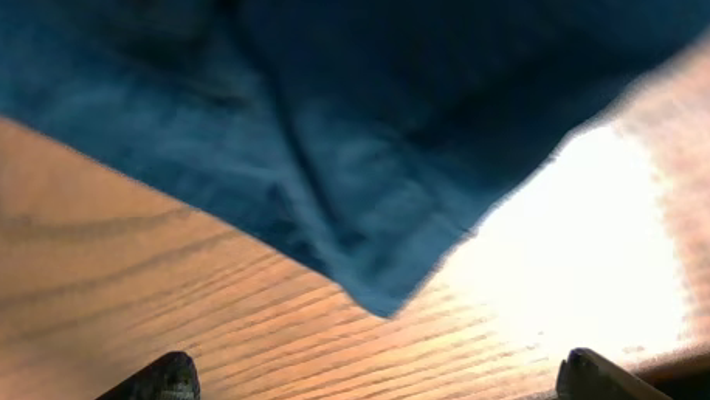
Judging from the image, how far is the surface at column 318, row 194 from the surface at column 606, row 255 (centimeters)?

~8.8 centimeters.

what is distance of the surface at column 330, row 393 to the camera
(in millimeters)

~200 millimeters.

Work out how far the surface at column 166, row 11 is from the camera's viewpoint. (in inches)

~5.4 inches.

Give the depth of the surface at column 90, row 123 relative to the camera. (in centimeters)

~16.1 centimeters.

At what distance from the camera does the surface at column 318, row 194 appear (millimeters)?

~145 millimeters.

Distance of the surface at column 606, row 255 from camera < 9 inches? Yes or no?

Yes.

